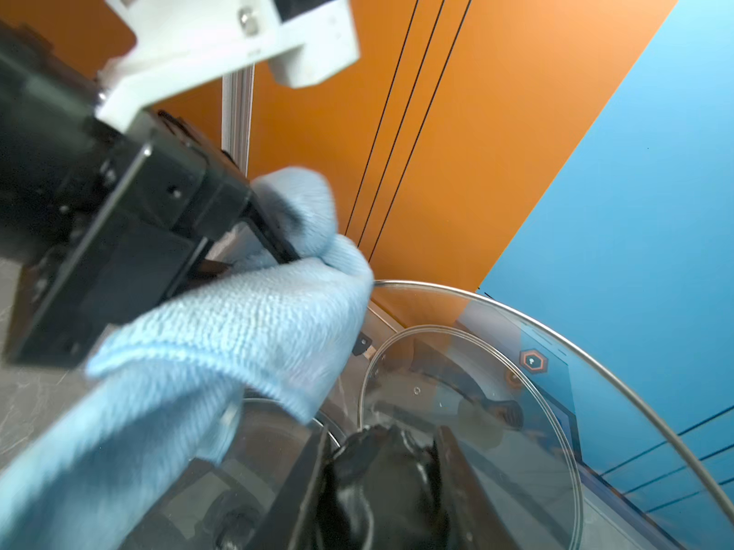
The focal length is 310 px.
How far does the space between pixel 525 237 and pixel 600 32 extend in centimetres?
22.9

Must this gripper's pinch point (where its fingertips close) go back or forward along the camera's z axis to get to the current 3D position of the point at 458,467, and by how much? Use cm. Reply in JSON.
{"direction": "back", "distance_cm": 2.1}

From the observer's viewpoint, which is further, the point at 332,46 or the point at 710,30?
the point at 710,30

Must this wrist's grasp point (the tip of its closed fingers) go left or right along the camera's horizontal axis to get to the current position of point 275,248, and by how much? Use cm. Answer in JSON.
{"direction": "left", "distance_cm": 4.9}

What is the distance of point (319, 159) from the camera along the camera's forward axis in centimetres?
62.0

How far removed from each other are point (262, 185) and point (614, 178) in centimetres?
40.2

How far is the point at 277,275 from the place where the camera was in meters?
0.147

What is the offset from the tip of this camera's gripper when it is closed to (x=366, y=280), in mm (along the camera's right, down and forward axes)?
(-6, -46, 76)

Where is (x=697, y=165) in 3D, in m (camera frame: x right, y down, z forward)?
(0.351, -0.108, 0.305)

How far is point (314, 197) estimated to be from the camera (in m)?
0.166

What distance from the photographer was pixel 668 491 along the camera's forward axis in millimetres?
438

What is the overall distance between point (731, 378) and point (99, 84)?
605mm

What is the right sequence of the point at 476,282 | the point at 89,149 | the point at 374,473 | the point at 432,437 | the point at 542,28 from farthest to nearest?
1. the point at 476,282
2. the point at 432,437
3. the point at 542,28
4. the point at 89,149
5. the point at 374,473

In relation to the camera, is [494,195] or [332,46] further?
[494,195]

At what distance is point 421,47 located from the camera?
16.85 inches

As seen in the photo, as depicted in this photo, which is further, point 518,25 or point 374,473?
point 518,25

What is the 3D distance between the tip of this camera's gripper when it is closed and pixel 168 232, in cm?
9.7

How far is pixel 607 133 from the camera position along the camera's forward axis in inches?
13.39

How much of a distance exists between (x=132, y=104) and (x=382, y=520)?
0.419ft

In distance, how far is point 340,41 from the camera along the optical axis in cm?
11.4

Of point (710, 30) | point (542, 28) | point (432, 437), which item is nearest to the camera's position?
point (710, 30)

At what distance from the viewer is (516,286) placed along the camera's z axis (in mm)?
469

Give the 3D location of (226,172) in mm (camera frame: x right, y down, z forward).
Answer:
(-49, -34, 111)

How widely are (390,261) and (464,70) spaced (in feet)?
1.039

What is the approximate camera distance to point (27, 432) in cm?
34.5

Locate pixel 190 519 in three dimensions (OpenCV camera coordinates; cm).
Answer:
(-17.9, 23.3, 33.0)

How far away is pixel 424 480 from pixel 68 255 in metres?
0.125
